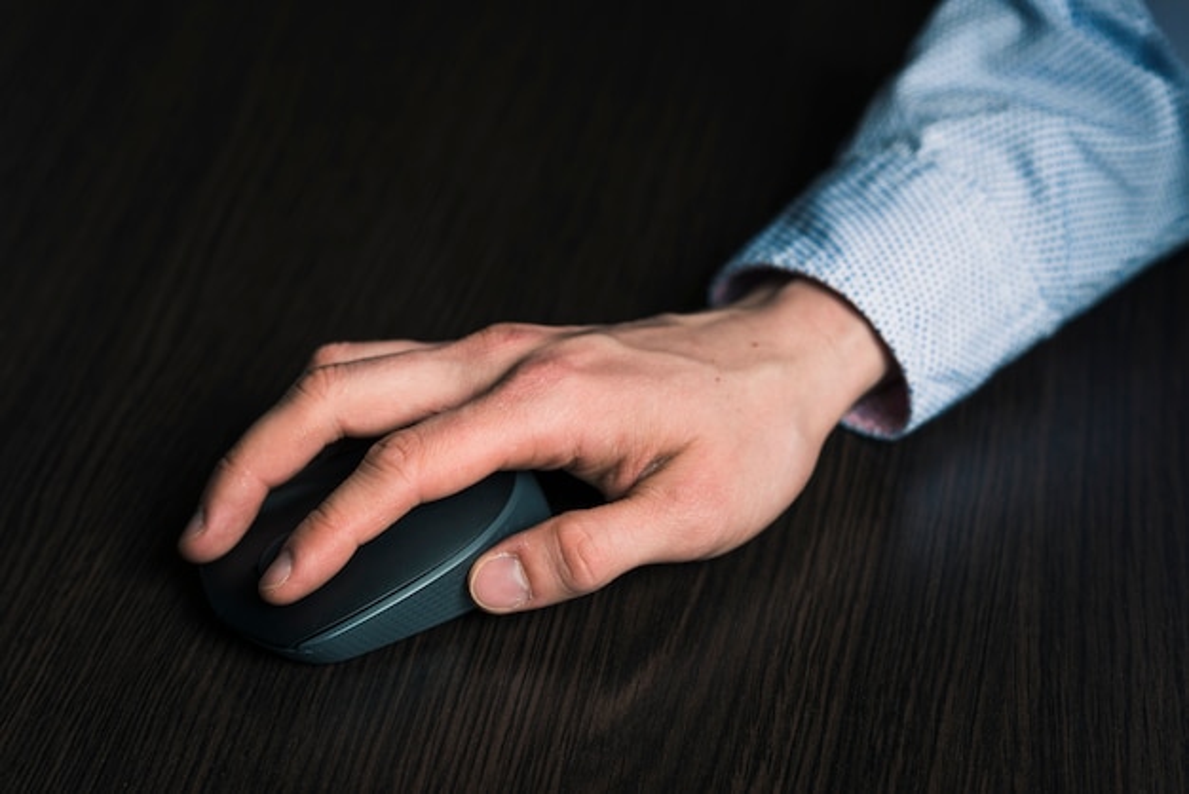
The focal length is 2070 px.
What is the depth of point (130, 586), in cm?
57.2
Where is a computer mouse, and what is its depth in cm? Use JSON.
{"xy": [375, 572], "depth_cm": 54.2}
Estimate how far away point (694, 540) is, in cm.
56.9
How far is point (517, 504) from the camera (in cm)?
55.9
